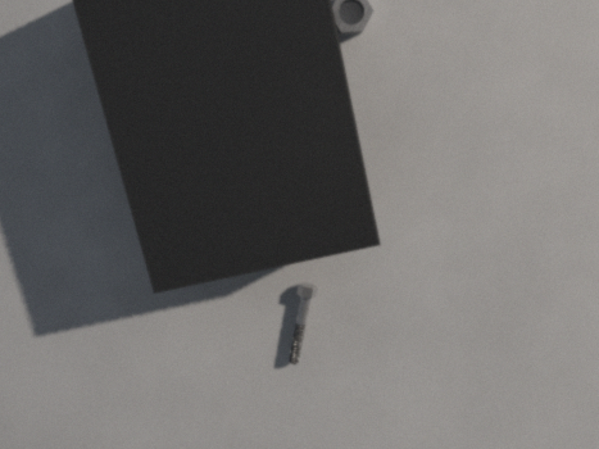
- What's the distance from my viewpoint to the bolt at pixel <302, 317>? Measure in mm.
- 225 mm
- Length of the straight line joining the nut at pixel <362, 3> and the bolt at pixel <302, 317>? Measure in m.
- 0.112 m
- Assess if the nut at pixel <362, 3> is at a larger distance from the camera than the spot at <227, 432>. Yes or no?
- No
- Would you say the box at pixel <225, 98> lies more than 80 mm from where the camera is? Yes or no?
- Yes
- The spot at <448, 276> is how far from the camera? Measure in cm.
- 22.7 cm
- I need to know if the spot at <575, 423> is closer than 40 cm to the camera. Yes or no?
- Yes
